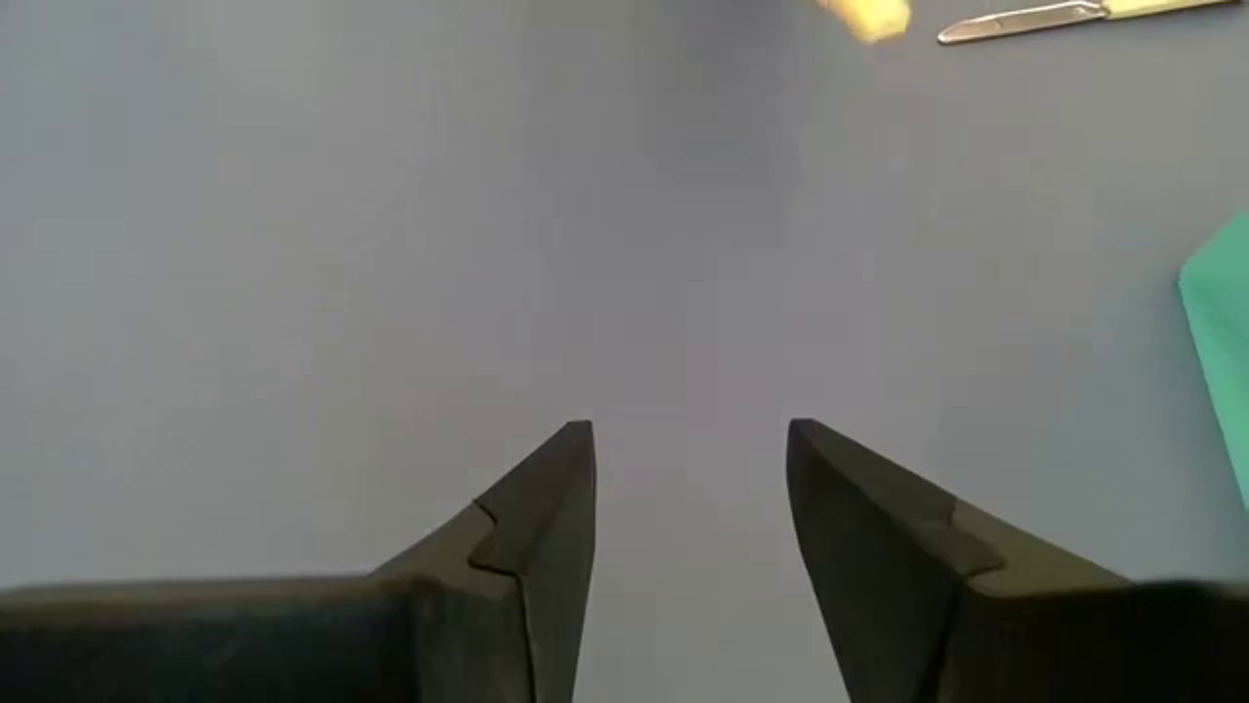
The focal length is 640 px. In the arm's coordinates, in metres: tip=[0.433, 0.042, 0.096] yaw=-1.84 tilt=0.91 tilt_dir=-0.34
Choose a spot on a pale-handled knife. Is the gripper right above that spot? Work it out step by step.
Pale-handled knife: pixel (990, 30)
Going straight down, the gripper lands at: (627, 576)
Gap right in the picture ≈ 0.191 m
Gap up in the picture ≈ 0.280 m
Picture right, in the arm's axes = (cos(yaw), sin(yaw)) = (cos(-1.84), sin(-1.84)) = (-0.266, -0.964)
Picture up, in the arm's axes = (-sin(yaw), cos(yaw)) = (0.964, -0.266)
Move = gap right * picture right + gap up * picture up = 0.191 * (-0.266, -0.964) + 0.280 * (0.964, -0.266) = (0.219, -0.259) m
New position = tip + move = (0.433, 0.042) + (0.219, -0.259) = (0.652, -0.217) m
Length of the move = sqrt(0.219^2 + (-0.259)^2) = 0.339 m
Lined up (within 0.02 m)? 0.339 >= 0.02, so no
